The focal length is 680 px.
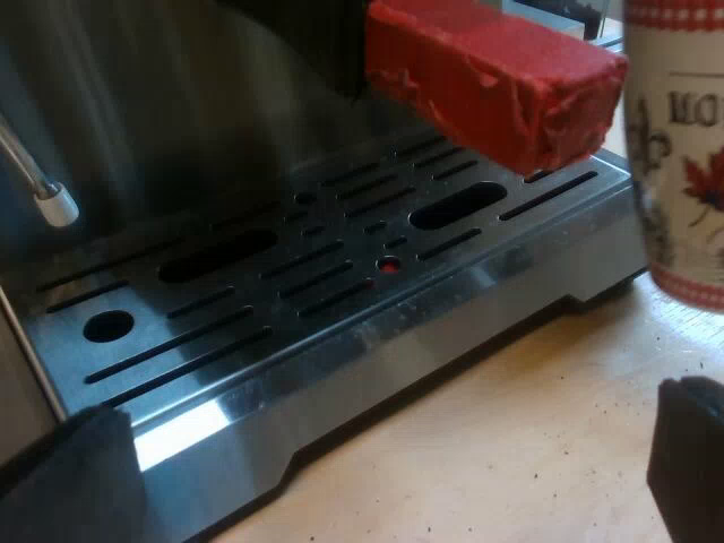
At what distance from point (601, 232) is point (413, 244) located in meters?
0.09

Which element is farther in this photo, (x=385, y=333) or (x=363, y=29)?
(x=385, y=333)

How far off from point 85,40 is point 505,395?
0.23 meters

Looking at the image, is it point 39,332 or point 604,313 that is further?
point 604,313

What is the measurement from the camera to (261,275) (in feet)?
0.95

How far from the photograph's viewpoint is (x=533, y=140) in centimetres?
10.8

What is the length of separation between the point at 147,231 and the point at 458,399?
0.16 meters

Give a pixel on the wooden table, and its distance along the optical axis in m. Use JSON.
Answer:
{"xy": [510, 453], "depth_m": 0.279}

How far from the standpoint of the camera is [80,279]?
28.6cm

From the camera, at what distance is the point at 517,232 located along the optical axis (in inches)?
11.99

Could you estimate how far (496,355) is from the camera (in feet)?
1.05

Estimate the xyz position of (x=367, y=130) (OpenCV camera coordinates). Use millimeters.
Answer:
(-2, -85, 370)

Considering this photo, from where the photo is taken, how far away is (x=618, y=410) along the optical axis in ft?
0.97

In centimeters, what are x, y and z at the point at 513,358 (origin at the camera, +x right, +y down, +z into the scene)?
(6.6, 3.2, 32.0)

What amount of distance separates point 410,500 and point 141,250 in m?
0.16

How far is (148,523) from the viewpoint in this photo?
226 mm

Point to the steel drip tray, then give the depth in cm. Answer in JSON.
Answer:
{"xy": [373, 330], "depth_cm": 26.4}

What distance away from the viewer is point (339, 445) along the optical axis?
11.20 inches

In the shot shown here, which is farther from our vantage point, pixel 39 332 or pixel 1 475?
pixel 39 332
